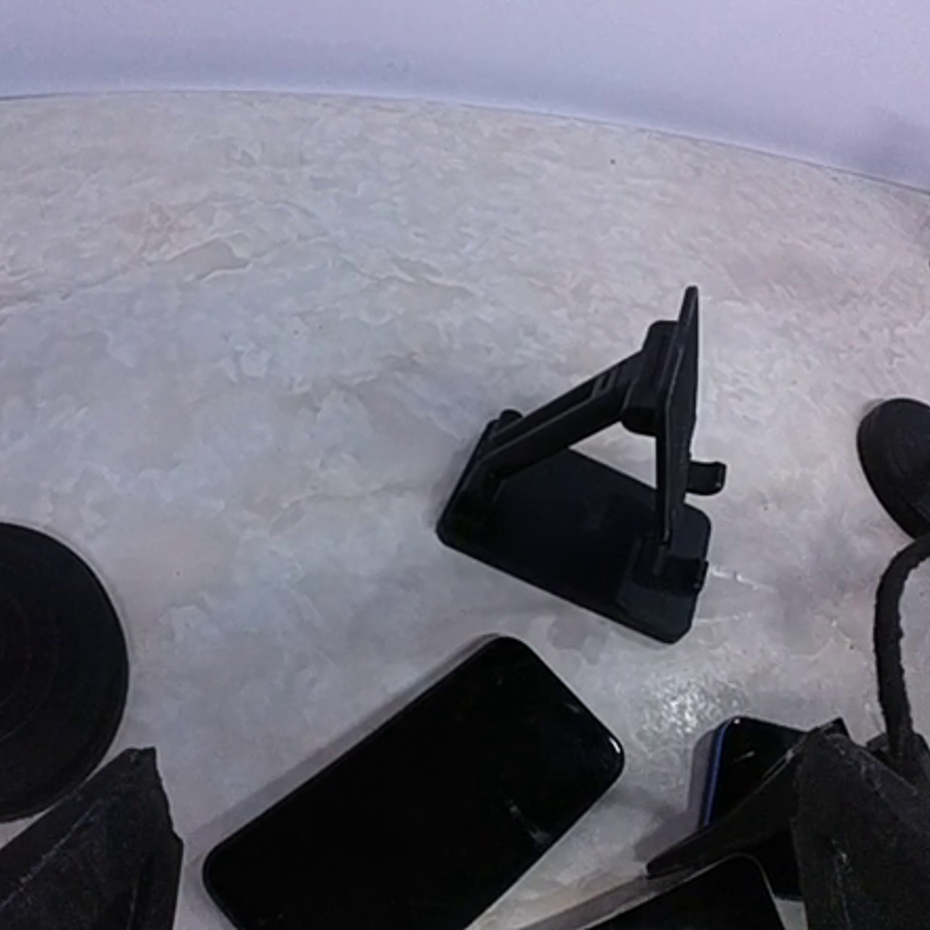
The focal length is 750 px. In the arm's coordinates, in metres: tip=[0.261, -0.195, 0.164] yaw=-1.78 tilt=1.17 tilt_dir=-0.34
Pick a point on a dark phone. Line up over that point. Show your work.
Dark phone: pixel (747, 745)
Spot straight below the gripper: (355, 878)
Gap right in the picture ≈ 0.151 m
Gap up in the picture ≈ 0.048 m
Picture right, in the arm's axes = (cos(yaw), sin(yaw)) = (cos(-1.78), sin(-1.78)) = (-0.208, -0.978)
Picture up, in the arm's axes = (-sin(yaw), cos(yaw)) = (0.978, -0.208)
Move = gap right × picture right + gap up × picture up = 0.151 × (-0.208, -0.978) + 0.048 × (0.978, -0.208) = (0.016, -0.158) m
New position = tip + move = (0.261, -0.195) + (0.016, -0.158) = (0.277, -0.353) m
Distance to move = √(0.016² + (-0.158)²) = 0.159 m
Lined up to begin with (within 0.02 m)? 0.159 ≥ 0.02, so no
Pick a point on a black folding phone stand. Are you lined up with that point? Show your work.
Black folding phone stand: pixel (614, 545)
Spot straight below the gripper: (355, 878)
Gap right in the picture ≈ 0.103 m
Gap up in the picture ≈ 0.139 m
Picture right, in the arm's axes = (cos(yaw), sin(yaw)) = (cos(-1.78), sin(-1.78)) = (-0.208, -0.978)
Picture up, in the arm's axes = (-sin(yaw), cos(yaw)) = (0.978, -0.208)
Move = gap right × picture right + gap up × picture up = 0.103 × (-0.208, -0.978) + 0.139 × (0.978, -0.208) = (0.115, -0.130) m
New position = tip + move = (0.261, -0.195) + (0.115, -0.130) = (0.376, -0.325) m
Distance to move = √(0.115² + (-0.130)²) = 0.174 m
Lined up (within 0.02 m)? 0.174 ≥ 0.02, so no
